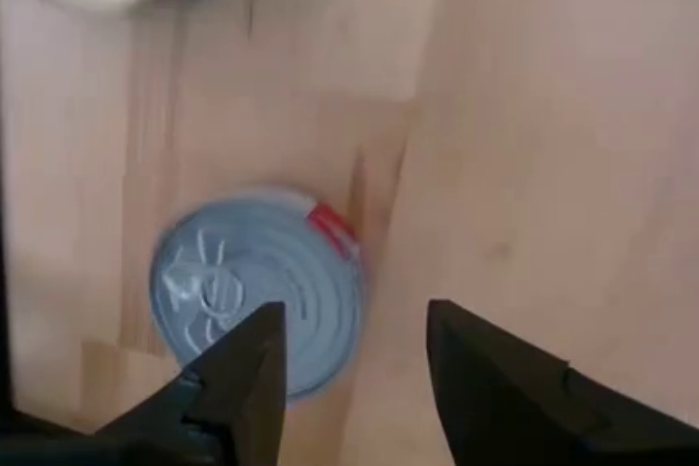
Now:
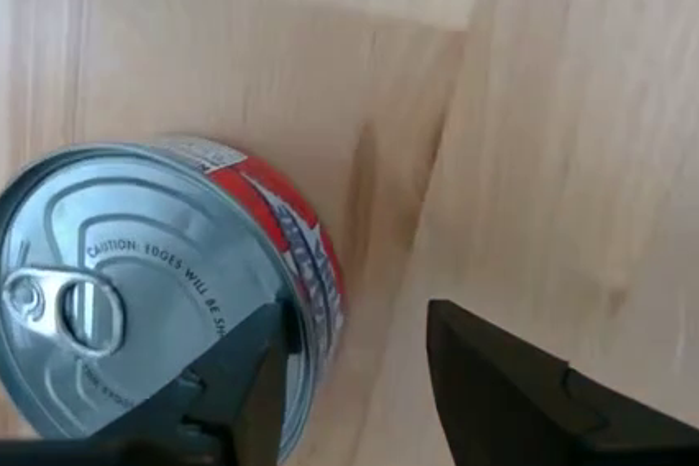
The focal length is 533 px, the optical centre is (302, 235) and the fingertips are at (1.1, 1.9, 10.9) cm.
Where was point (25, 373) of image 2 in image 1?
[171, 325]
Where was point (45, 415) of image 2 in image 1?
[179, 350]
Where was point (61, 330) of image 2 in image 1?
[201, 300]
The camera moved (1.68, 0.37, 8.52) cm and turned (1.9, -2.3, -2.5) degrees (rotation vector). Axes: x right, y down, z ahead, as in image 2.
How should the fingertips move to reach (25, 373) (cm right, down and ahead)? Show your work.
In image 1: (171, 325)
Lens distortion: small
Without the rotation = (171, 325) rotated by (-1.9, 2.3, 2.5) degrees = (189, 337)
Shift in x = 189 - 25 = 164 px
Pixels from centre = 189 - 302 = -113 px
Depth = (focal length * move right - pixels from centre * move ahead) / shift = (533 * 1.68 - (-113) * 8.52) / 164 = (895.44 - (-962.76)) / 164 = 1858.2 / 164 = 11.3 cm
Right of the camera = (x - centre x) * depth / focal length = (25 - 302) * 11.3 / 533 = -5.9 cm
Down from the camera = (y - centre y) * depth / focal length = (373 - 235) * 11.3 / 533 = 2.9 cm
From the fingertips = (right, down, depth) - fingertips = (-5.9, 2.9, 11.3) - (1.1, 1.9, 10.9) = (-7.0, 1.0, 0.4) cm
If I closed now, would that point be between the fingertips? no
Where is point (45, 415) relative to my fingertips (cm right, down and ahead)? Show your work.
In image 1: (179, 350)
Lens distortion: small
Without the rotation = (179, 350) rotated by (-1.9, 2.3, 2.5) degrees = (195, 363)
Shift in x = 195 - 45 = 150 px
Pixels from centre = 195 - 302 = -107 px
Depth = (focal length * move right - pixels from centre * move ahead) / shift = (533 * 1.68 - (-107) * 8.52) / 150 = (895.44 - (-911.64)) / 150 = 1807.08 / 150 = 12.0 cm
Right of the camera = (x - centre x) * depth / focal length = (45 - 302) * 12.0 / 533 = -5.8 cm
Down from the camera = (y - centre y) * depth / focal length = (415 - 235) * 12.0 / 533 = 4.1 cm
From the fingertips = (right, down, depth) - fingertips = (-5.8, 4.1, 12.0) - (1.1, 1.9, 10.9) = (-6.9, 2.2, 1.1) cm
If I closed now, would that point be between the fingertips? no
